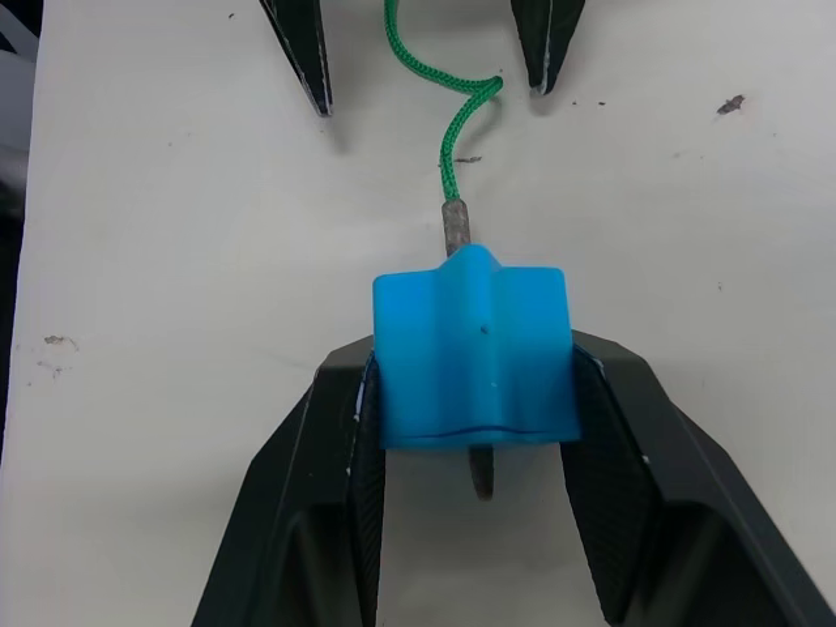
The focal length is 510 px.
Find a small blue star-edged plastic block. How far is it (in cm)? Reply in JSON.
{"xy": [472, 332], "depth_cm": 7.6}
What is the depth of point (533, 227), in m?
0.107
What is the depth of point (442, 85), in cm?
12.2
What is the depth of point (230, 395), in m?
0.106
